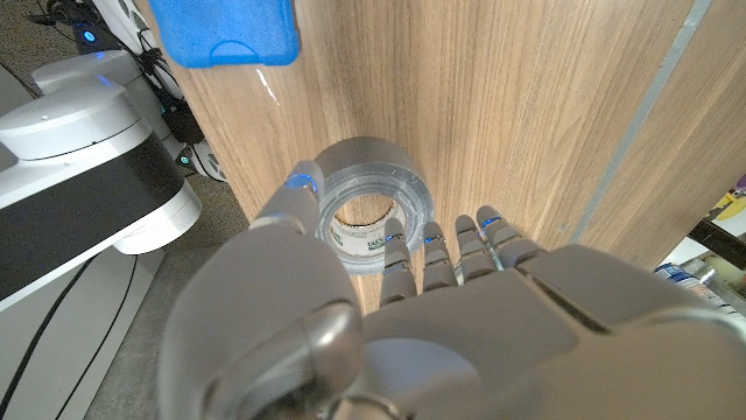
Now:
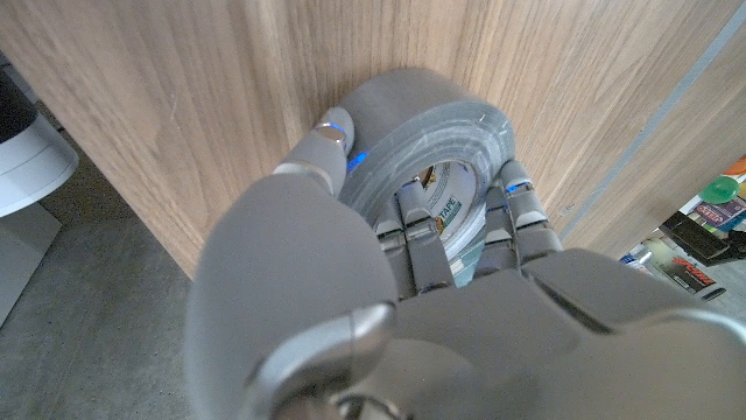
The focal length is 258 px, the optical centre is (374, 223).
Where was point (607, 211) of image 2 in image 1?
[608, 226]
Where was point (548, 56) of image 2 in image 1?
[504, 128]
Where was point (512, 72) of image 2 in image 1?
[479, 140]
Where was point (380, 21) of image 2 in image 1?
[389, 128]
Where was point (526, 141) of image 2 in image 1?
[504, 179]
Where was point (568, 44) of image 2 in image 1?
[517, 119]
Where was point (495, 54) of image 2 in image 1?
[464, 132]
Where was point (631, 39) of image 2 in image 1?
[567, 108]
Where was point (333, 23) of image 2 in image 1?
[363, 134]
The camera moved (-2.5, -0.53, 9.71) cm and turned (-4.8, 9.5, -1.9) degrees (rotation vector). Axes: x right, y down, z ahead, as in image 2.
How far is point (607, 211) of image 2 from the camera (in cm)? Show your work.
Match in image 1: (608, 226)
Lens distortion: small
Without the rotation = (608, 226) rotated by (4.8, -9.5, 1.9) degrees = (540, 211)
Parallax in x = 540 − 607 = -67 px
Pixels from centre = 540 − 374 = 166 px
Depth = (focal length × move right − pixels from centre × move ahead) ÷ parallax = (258 × (-2.5) − 166 × 9.71) ÷ (-67) = (-645 − 1611.86) ÷ (-67) = -2256.86 ÷ (-67) = 33.7 cm
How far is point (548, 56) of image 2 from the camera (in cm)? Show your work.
Match in image 1: (504, 128)
Lens distortion: small, but non-square pixels can throw off triangulation
Depth by eye ≈ 16.7 cm
